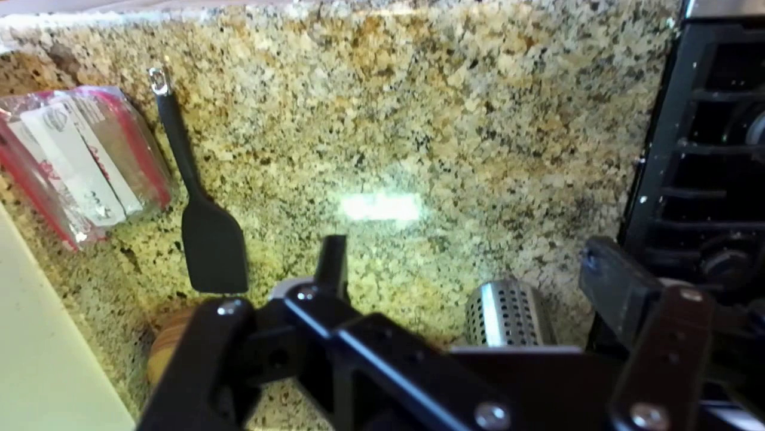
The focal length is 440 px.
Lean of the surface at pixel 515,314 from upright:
0°
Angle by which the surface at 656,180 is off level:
14°
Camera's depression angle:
57°
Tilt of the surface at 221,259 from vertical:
87°
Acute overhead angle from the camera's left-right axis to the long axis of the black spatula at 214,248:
86°
